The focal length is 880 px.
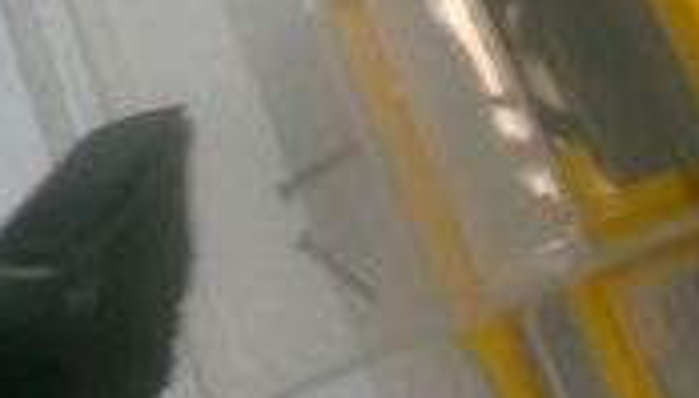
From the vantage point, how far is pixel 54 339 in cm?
6.9

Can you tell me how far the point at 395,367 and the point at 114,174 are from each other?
0.863 ft

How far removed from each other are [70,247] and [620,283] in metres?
0.17

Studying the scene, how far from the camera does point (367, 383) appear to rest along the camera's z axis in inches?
13.15

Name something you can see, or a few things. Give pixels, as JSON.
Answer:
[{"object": "pulled-out clear drawer", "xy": [259, 106]}]

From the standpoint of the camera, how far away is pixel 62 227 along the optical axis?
0.245ft

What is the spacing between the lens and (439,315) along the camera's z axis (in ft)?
0.53

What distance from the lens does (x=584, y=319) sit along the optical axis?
228 millimetres

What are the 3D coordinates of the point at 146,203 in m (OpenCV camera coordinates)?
(-0.019, 0.000, 0.083)

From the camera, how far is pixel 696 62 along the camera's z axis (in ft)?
0.48

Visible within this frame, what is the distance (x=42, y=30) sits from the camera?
146mm

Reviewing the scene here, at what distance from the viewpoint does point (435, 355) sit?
13.36 inches

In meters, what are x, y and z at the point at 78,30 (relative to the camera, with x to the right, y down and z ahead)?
(-0.045, -0.028, 0.145)
